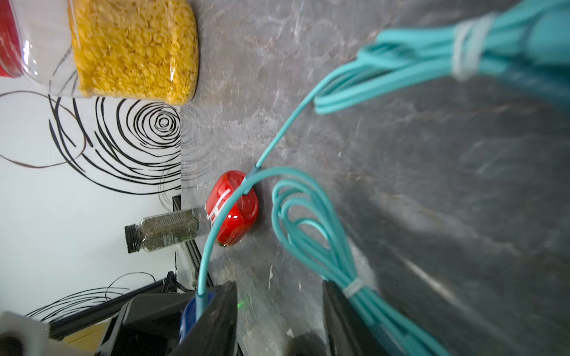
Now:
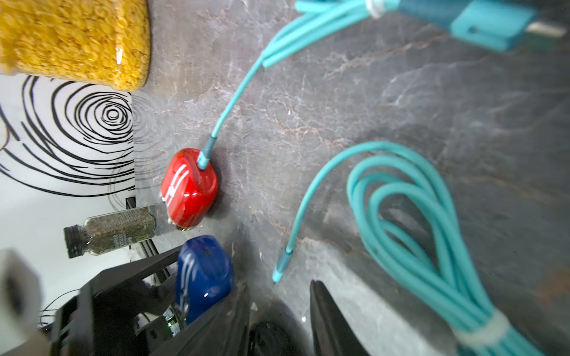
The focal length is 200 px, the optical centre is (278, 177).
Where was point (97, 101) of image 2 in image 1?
[151, 111]
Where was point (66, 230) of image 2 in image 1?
[126, 228]
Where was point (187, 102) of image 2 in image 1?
[232, 123]
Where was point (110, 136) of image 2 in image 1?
[161, 142]
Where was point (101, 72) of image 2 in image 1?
[156, 91]
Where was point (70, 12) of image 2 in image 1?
[134, 42]
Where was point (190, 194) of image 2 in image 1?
[232, 216]
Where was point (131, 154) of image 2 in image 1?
[178, 157]
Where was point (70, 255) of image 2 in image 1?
[129, 251]
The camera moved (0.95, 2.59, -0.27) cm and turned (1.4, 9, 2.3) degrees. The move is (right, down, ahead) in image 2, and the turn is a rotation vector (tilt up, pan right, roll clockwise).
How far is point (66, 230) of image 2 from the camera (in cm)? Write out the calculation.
Match in image 1: (126, 228)
Lens distortion: small
Without the rotation = (126, 228) rotated by (-1.4, -9, -2.3) degrees = (70, 249)
Disparity in y = 249 - 230 = 19 px
Pixels from centre = 249 - 177 = 72 px
Depth = (focal length × move down - pixels from centre × move ahead) / disparity = (200 × 2.59 - 72 × (-0.27)) / 19 = (518 - (-19.44)) / 19 = 537.44 / 19 = 28.3 cm
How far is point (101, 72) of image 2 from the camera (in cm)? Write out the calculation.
Match in image 1: (156, 91)
Lens distortion: small, but non-square pixels can throw off triangulation
Depth by eye ≈ 24.3 cm
